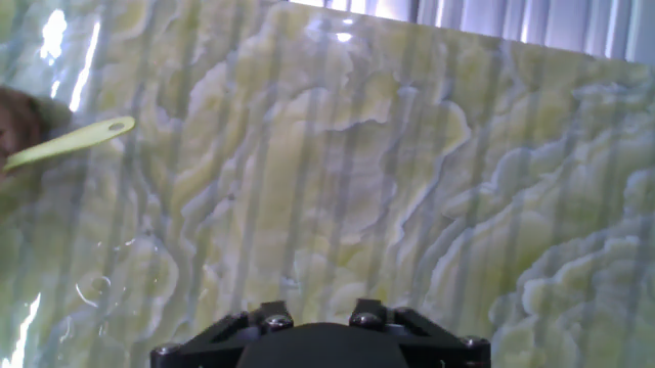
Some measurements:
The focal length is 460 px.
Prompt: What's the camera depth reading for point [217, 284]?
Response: 43cm

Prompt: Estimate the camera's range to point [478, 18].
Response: 43cm

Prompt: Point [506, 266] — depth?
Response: 43cm

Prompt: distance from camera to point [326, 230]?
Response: 43cm

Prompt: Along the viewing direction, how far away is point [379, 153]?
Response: 43cm

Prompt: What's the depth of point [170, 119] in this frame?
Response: 43cm

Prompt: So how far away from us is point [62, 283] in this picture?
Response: 42cm

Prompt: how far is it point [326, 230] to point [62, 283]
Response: 25cm

